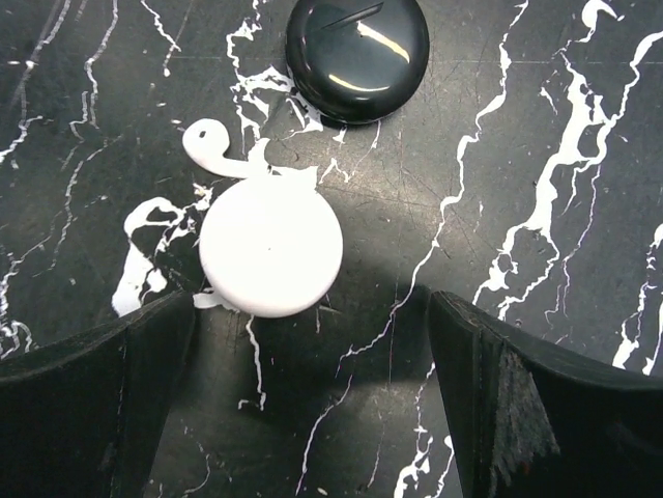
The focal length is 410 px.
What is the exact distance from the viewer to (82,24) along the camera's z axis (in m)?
0.14

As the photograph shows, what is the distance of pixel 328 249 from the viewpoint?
14.2 centimetres

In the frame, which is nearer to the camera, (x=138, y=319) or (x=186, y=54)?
(x=138, y=319)

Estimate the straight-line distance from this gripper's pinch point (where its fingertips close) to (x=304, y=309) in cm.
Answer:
1.1

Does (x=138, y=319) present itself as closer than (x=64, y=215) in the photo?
Yes

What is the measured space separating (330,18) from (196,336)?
123mm

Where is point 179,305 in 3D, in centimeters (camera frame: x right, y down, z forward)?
(-4.9, 1.7, 13.1)

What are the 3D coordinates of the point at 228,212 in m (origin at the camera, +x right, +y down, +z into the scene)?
(-0.034, -0.013, 0.135)

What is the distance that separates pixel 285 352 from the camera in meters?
0.16

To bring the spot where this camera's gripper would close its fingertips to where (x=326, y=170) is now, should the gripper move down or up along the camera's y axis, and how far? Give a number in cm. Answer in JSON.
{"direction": "up", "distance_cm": 4.8}

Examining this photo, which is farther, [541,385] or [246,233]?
[246,233]

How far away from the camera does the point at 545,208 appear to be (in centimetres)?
16.1

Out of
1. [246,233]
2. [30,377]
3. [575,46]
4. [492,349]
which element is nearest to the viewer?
[30,377]

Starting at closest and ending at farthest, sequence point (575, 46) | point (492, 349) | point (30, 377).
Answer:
point (30, 377) < point (492, 349) < point (575, 46)

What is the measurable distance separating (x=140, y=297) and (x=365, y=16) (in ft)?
0.42

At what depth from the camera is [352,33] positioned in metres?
0.13

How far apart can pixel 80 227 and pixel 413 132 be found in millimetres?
130

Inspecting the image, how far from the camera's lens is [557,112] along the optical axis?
0.16 meters

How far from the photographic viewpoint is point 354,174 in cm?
15.5

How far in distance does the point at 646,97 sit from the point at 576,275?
7.5cm

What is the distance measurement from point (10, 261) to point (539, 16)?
220 mm

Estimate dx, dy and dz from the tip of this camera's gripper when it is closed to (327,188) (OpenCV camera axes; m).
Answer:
(0.006, -0.041, 0.005)

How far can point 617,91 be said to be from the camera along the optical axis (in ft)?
0.52

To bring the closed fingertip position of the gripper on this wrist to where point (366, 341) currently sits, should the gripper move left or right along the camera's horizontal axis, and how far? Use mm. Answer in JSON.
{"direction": "right", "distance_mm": 21}

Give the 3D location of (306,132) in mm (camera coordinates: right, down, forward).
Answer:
(-10, -45, 152)

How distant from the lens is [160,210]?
0.15 m

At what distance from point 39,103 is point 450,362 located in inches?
6.58
